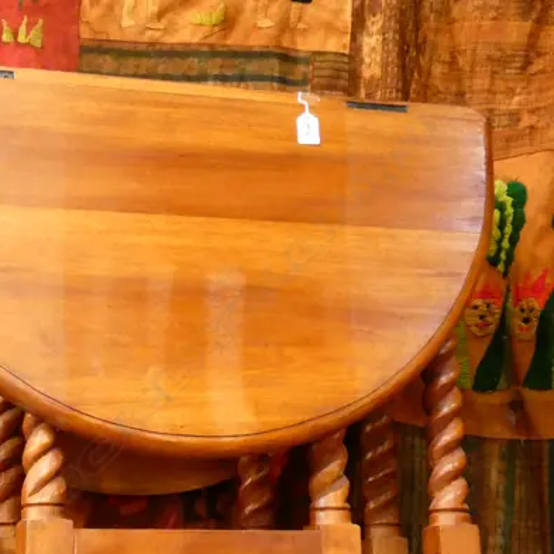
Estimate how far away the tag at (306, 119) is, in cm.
170.8
